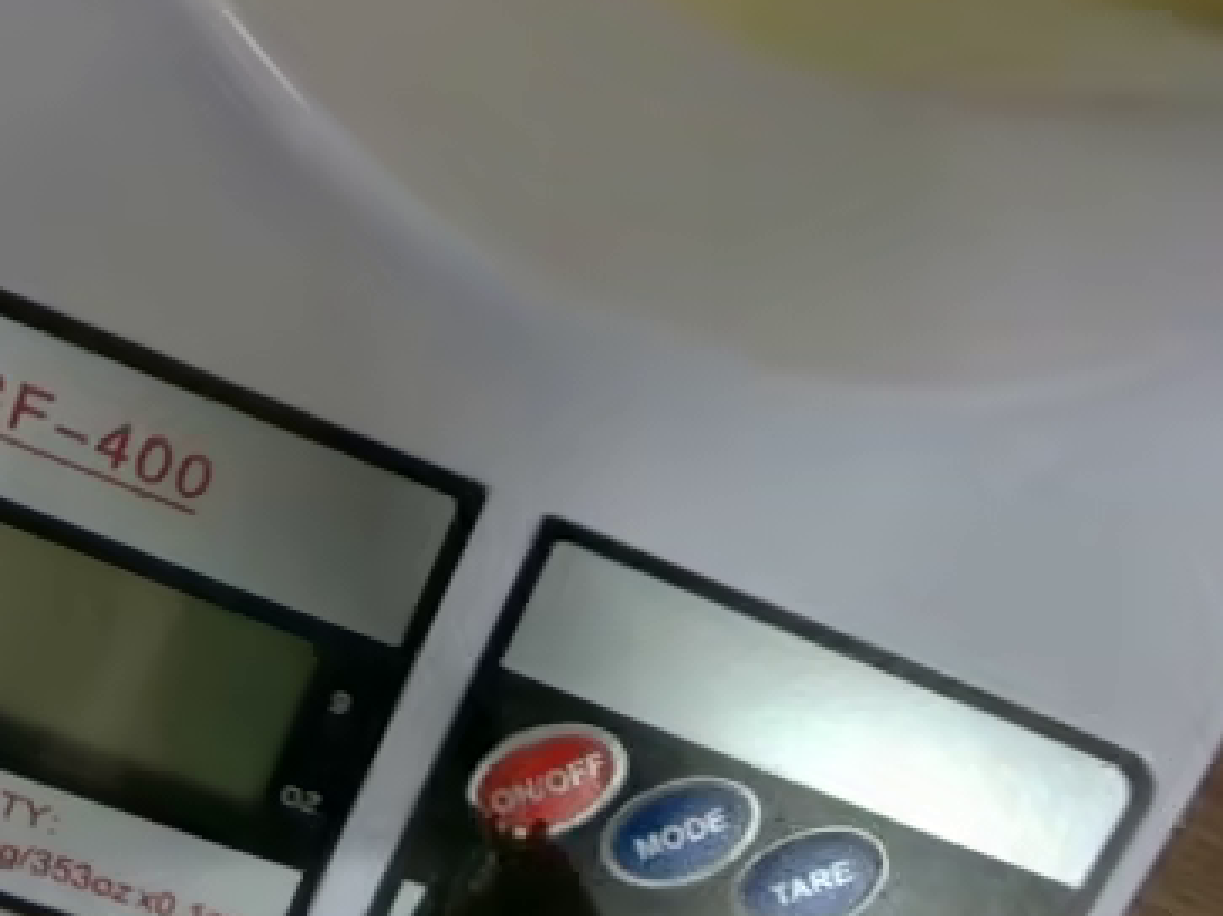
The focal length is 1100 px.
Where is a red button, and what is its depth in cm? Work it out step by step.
Pixel: (550, 786)
Endpoints: (473, 779), (624, 779)
Size in the image = 624 - 473 = 151 px
Physical size ≈ 1.5 cm
Distance = focal length · physical size / size in the image = 1100 · 1.5 / 151 = 10.9 cm
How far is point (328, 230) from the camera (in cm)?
9.3
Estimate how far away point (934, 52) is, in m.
0.08
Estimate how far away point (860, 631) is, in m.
0.10
